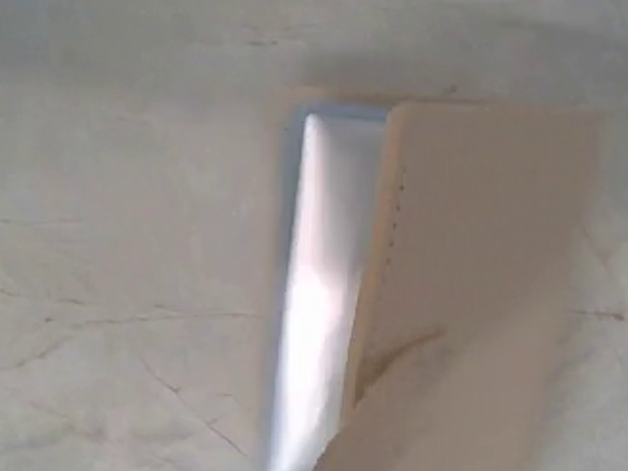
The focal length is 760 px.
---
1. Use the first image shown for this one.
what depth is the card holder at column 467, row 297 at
199 mm
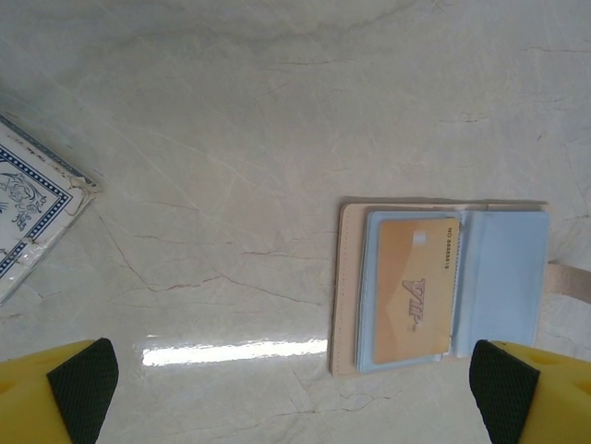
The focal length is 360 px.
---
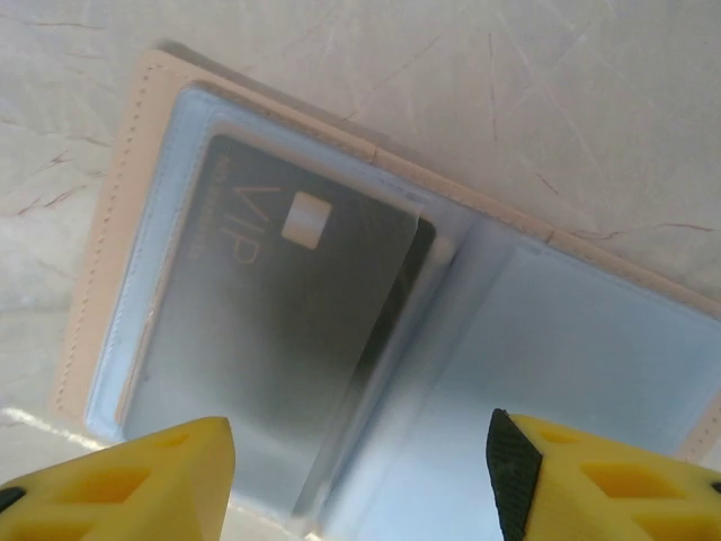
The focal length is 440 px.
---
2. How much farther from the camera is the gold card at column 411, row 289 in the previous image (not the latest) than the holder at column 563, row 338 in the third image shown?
113 mm
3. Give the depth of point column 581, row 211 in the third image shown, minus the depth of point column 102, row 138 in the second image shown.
-63 mm
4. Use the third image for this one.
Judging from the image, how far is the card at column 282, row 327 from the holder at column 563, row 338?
65 mm
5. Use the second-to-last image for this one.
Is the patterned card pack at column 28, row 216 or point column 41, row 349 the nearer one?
the patterned card pack at column 28, row 216
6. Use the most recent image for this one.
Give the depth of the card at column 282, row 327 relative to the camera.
106 mm
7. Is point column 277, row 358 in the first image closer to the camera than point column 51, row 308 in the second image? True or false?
false
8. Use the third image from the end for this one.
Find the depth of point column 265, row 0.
228 mm
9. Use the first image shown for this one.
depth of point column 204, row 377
228 mm
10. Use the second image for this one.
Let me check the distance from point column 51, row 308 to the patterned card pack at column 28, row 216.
49 mm
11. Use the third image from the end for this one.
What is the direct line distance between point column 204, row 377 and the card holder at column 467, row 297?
84 mm
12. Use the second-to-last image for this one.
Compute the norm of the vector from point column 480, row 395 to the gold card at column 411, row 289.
124 mm
